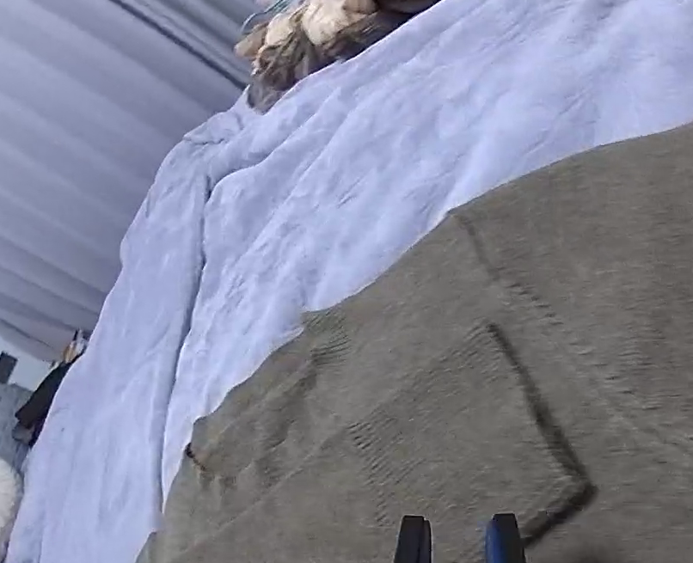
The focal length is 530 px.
What distance separates pixel (314, 69) from the camera? Use centimeters. 66.5 centimetres.
Depth reading at pixel (665, 420)? Use centimeters. 10.7 centimetres.
Depth estimate for pixel (218, 454), please. Use centimeters. 28.5 centimetres.
What is the Euclidean distance between pixel (315, 474) and pixel (381, 169)? Use centimeters. 17.3 centimetres.
For pixel (381, 169) and pixel (315, 474), which is farther from the camera? Pixel (381, 169).
From where the camera sits, does pixel (554, 190) lie nearer than pixel (515, 454)? Yes or no? No.
For the log: distance between pixel (554, 190) and pixel (218, 454)? Use centimeters. 22.3 centimetres.
